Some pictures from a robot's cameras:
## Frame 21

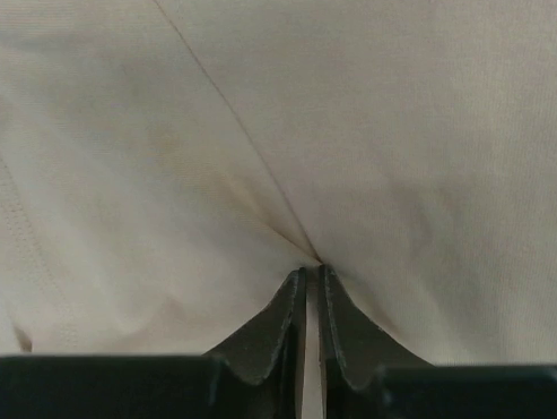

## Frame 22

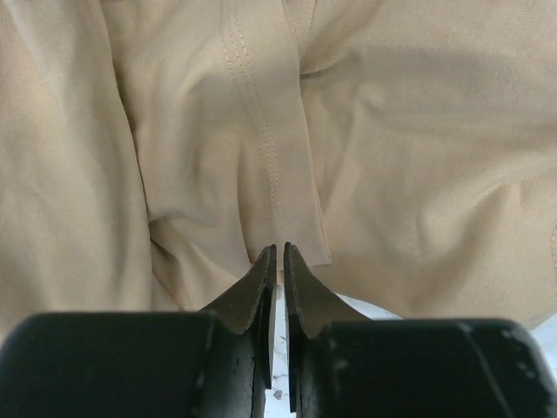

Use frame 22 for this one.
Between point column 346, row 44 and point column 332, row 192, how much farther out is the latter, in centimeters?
3.5
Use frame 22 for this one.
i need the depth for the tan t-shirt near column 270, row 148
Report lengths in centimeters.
14.6
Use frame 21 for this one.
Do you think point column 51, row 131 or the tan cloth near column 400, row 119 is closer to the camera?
tan cloth near column 400, row 119
